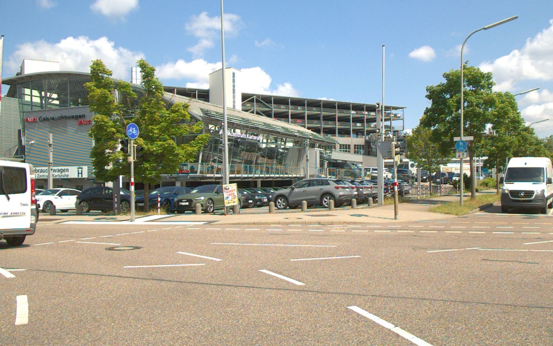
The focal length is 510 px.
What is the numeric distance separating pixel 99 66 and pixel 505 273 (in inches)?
780

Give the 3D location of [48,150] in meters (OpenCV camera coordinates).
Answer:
(-18.64, -1.71, 42.41)

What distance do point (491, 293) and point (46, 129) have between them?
51.0 meters

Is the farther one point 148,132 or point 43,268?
point 148,132

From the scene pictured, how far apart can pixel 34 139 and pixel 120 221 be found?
115 feet

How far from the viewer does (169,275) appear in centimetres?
867

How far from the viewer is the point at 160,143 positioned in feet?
73.9

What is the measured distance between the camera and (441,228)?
16347 mm

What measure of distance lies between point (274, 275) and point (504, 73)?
24902 mm

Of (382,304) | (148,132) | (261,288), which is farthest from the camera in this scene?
(148,132)

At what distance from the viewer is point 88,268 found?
30.9 ft

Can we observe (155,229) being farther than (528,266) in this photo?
Yes

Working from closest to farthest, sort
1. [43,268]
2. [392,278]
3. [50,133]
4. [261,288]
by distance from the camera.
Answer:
[261,288] < [392,278] < [43,268] < [50,133]

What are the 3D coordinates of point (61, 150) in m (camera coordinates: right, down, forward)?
(-20.71, -2.10, 50.00)

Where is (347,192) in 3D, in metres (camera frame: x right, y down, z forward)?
(3.86, 1.00, 27.76)

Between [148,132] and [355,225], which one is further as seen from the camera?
[148,132]

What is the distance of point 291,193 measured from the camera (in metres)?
28.5

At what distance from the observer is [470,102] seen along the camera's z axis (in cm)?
2853

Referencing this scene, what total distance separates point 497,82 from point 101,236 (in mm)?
22841

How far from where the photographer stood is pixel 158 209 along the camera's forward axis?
897 inches

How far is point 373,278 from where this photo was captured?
7.97 m

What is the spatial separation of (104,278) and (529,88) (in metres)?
47.3

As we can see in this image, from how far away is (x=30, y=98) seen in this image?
51.6 meters
